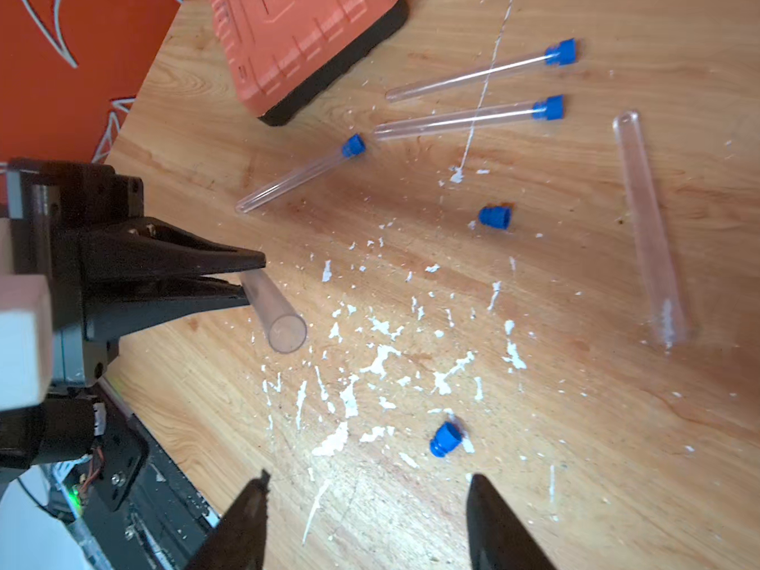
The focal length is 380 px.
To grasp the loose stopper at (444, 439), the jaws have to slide right.
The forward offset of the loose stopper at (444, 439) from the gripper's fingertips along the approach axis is 12.5cm.
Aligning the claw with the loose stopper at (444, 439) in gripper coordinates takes 5.1cm right and 11.8cm down.
